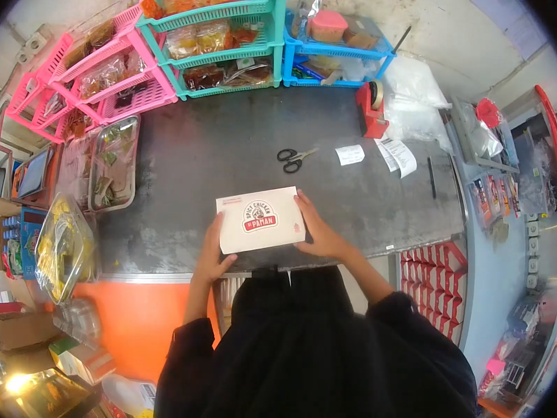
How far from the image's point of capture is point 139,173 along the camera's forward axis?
1.685 ft

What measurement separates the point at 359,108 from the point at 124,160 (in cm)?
72.4

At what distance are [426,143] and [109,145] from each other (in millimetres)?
1041

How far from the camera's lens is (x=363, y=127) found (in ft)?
1.795

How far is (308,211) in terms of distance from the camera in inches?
17.30

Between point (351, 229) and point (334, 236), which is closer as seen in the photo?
point (334, 236)

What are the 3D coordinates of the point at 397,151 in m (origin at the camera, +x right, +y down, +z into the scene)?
(0.349, -0.170, 0.542)

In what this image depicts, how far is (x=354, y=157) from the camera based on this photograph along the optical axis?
1.794 feet

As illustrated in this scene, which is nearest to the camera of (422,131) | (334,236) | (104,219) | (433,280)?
(334,236)

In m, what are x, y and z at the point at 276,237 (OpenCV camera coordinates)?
(-0.004, 0.057, 0.423)

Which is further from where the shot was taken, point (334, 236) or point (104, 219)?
point (104, 219)

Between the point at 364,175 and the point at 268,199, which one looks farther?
the point at 364,175

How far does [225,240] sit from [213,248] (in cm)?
3.3

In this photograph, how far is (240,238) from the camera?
0.425m

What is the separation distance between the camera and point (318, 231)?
424 mm

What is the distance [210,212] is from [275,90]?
1.326ft

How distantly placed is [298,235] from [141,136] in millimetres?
551

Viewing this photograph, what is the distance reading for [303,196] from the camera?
460mm

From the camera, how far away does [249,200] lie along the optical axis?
45.3cm

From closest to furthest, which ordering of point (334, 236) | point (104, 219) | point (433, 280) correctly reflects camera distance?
point (334, 236)
point (104, 219)
point (433, 280)

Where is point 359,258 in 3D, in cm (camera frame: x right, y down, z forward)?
(16.2, 9.7, 39.4)

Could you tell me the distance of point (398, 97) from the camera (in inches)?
20.20

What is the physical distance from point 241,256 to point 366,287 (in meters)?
0.294
